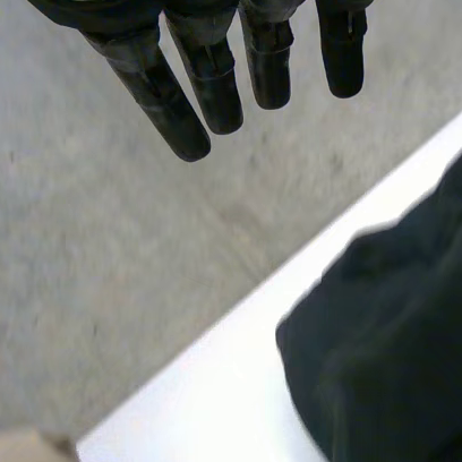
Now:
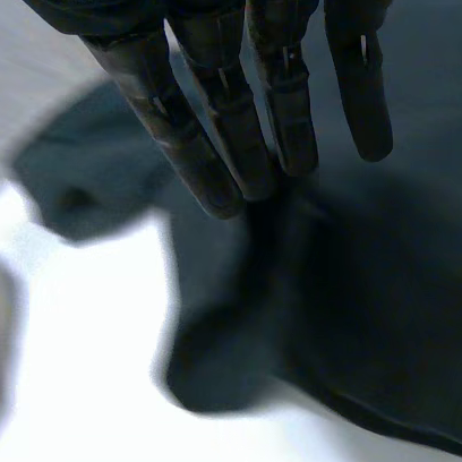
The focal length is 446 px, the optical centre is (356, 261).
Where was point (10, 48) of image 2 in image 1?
[169, 257]
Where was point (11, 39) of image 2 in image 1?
[171, 249]
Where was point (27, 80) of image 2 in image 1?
[177, 284]
